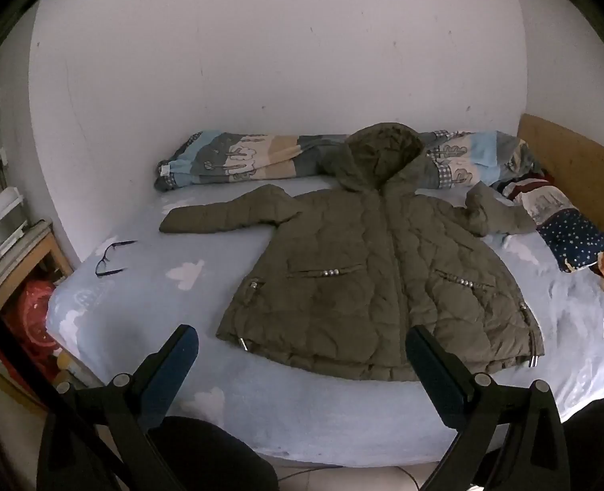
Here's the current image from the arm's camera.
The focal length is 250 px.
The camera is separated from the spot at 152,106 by 832 mm.
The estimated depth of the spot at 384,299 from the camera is 371 mm.
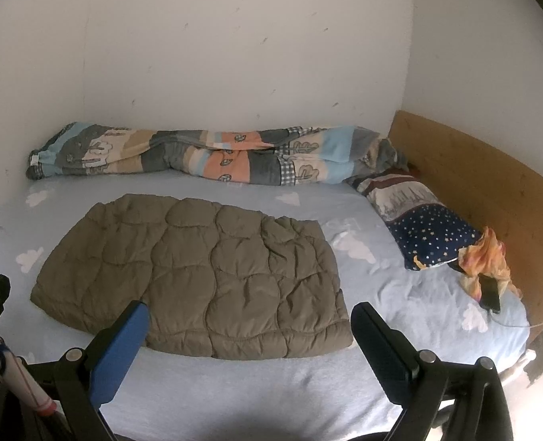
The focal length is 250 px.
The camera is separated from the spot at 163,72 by 1099 mm.
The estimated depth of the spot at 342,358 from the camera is 360 mm.
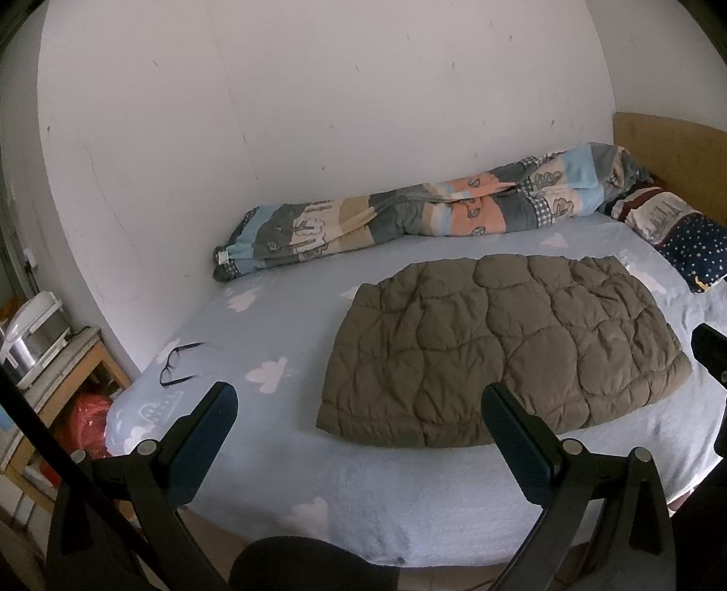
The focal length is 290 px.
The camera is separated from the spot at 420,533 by 245 mm.
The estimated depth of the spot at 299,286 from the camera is 854 mm.
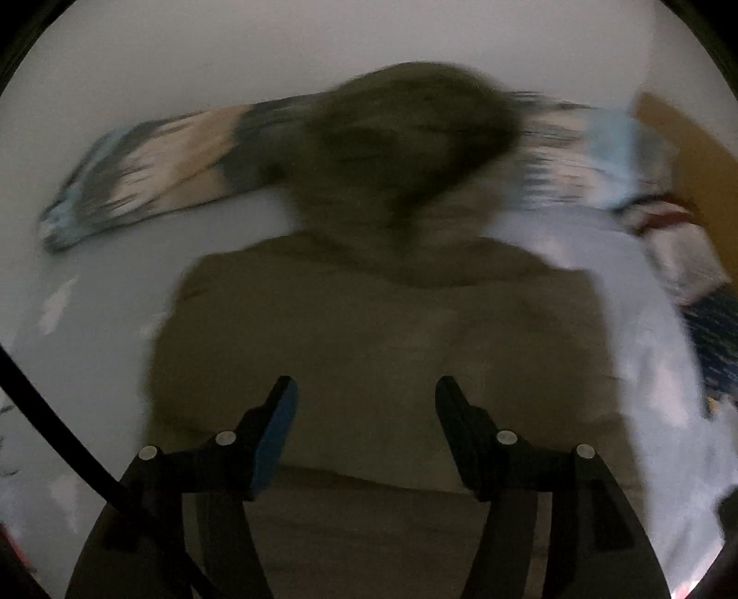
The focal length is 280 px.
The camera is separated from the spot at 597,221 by 462 mm.
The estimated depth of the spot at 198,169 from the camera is 447 mm.
